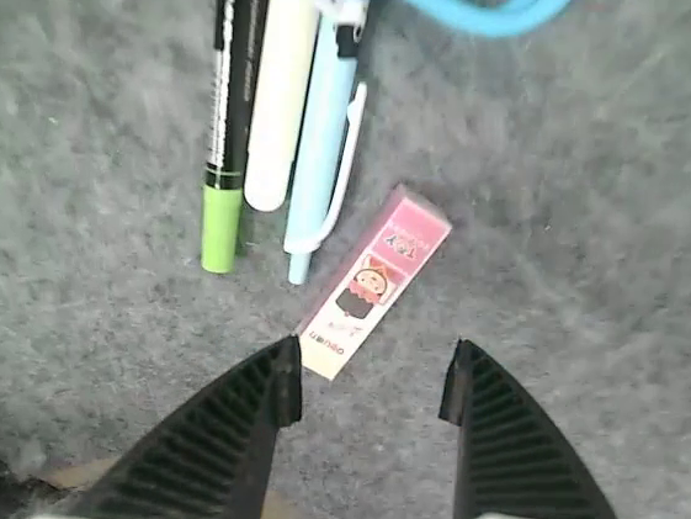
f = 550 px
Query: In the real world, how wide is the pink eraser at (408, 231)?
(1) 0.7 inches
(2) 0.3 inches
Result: 1
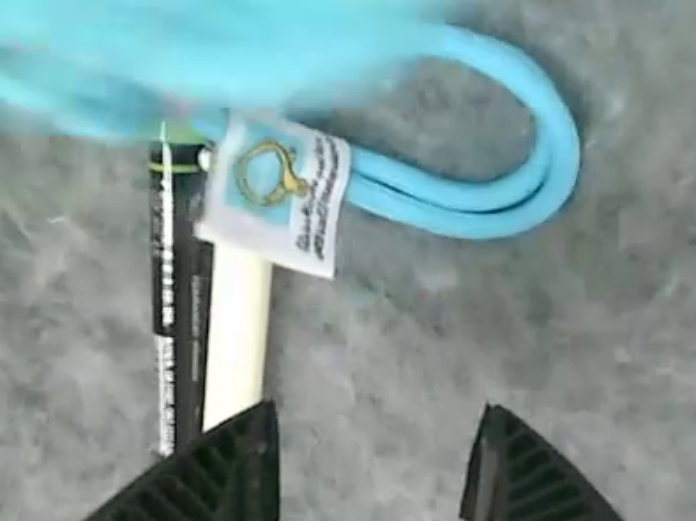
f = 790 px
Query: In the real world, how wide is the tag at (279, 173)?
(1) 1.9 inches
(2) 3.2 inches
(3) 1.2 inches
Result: 3
